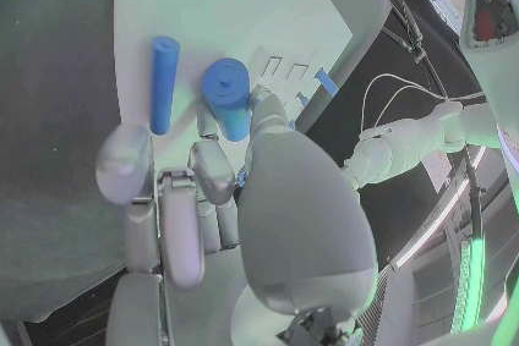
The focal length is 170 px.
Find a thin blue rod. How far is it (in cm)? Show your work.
Location: (163, 83)
Edge pixels: (162, 135), (166, 37)
Span in pixels = √((166 − 162)² + (135 − 37)²) = 98 px
Real span ≈ 4.9 cm
Distance from the camera = focal length × real span / span in pixels = 170 × 4.9 / 98 = 8.5 cm
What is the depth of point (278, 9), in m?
0.112
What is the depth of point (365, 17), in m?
0.251
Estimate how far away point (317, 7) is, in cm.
13.8
